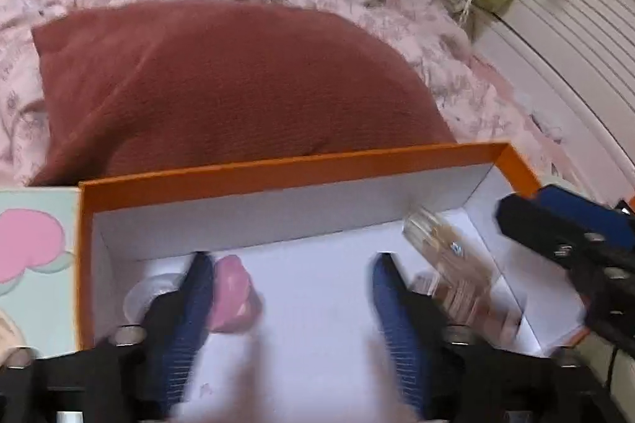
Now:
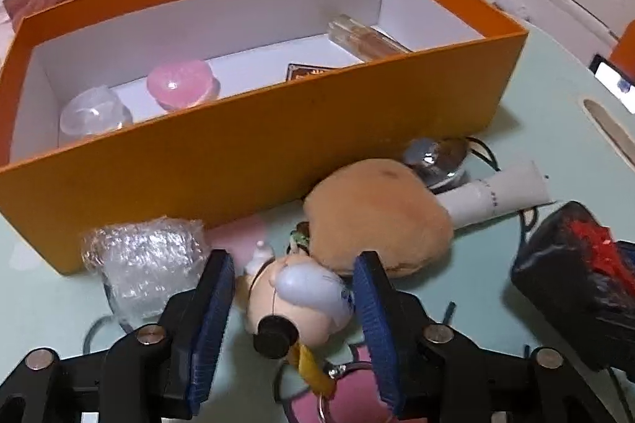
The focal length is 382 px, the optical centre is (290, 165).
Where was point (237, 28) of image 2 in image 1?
[333, 216]
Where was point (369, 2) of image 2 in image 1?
[462, 190]
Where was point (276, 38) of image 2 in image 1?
[366, 224]
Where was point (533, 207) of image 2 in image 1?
out of view
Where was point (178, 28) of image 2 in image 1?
[270, 215]
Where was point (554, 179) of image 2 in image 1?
hidden
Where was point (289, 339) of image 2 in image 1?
out of view
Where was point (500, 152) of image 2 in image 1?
hidden
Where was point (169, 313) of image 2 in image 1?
on the gripper
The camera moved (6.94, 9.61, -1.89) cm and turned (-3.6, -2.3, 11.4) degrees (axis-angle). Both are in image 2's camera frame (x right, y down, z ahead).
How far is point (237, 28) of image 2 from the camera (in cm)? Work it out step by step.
Same point in image 1: (333, 216)
Lens distortion: too large to triangulate
Estimated depth ≈ 22.9 cm
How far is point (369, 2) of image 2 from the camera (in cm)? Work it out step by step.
Same point in image 1: (462, 190)
Lens distortion: too large to triangulate
Estimated depth ≈ 25.2 cm
